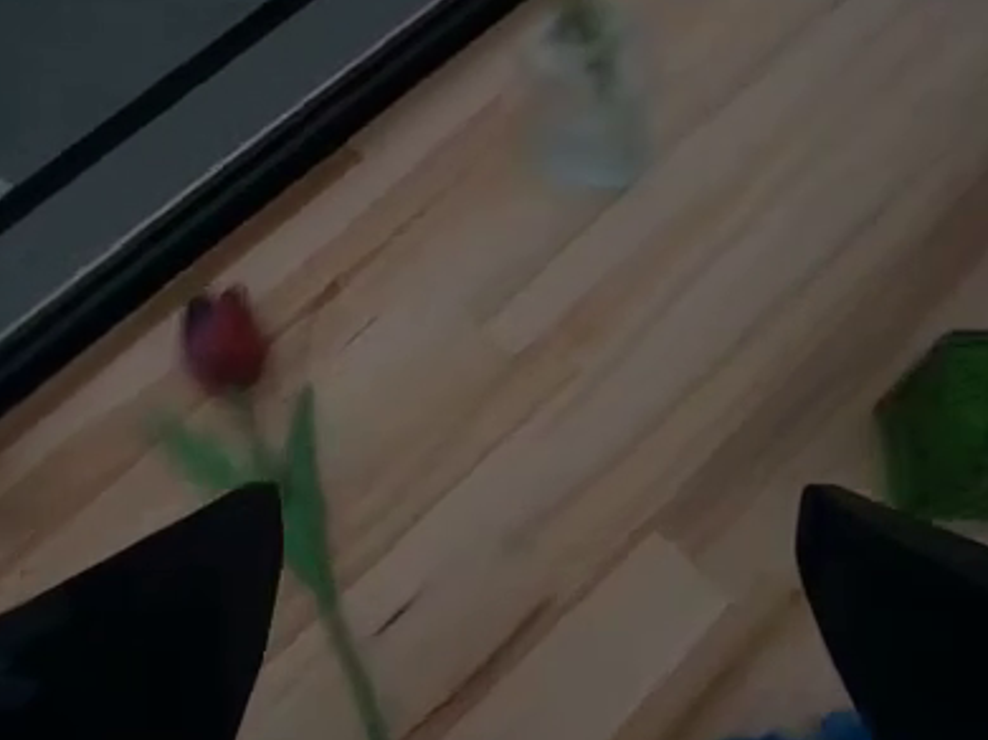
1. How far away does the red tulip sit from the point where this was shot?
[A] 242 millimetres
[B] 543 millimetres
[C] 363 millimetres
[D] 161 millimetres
[C] 363 millimetres
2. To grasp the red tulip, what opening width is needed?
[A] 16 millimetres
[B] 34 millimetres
[B] 34 millimetres
